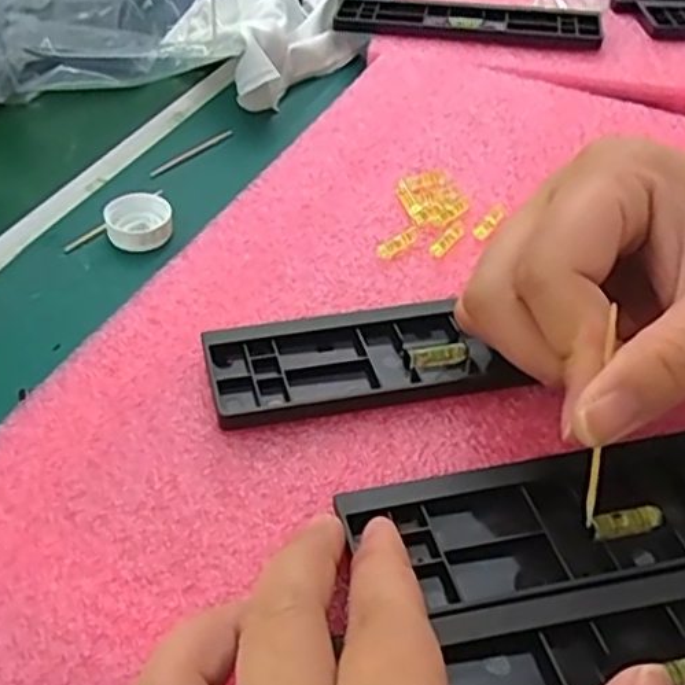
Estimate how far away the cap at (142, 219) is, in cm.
35.9
